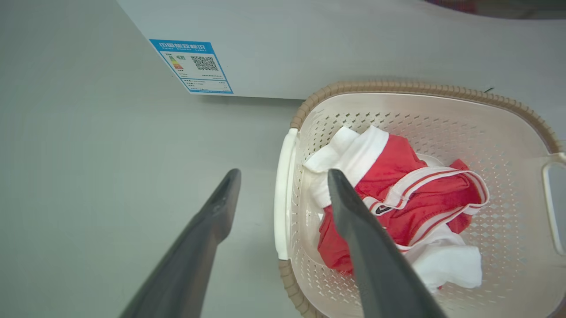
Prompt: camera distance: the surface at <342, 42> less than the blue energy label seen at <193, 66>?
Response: Yep.

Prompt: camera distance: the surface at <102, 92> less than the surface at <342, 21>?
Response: Nope.

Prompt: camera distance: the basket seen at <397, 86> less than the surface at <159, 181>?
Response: Yep.

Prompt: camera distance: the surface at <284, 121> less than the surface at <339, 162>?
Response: Nope.

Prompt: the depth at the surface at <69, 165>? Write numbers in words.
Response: Thirty-five centimetres.

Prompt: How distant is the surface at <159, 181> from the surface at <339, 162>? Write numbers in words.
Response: Twenty-nine centimetres.

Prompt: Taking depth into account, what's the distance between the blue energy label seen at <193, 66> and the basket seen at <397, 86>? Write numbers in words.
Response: Twenty-five centimetres.

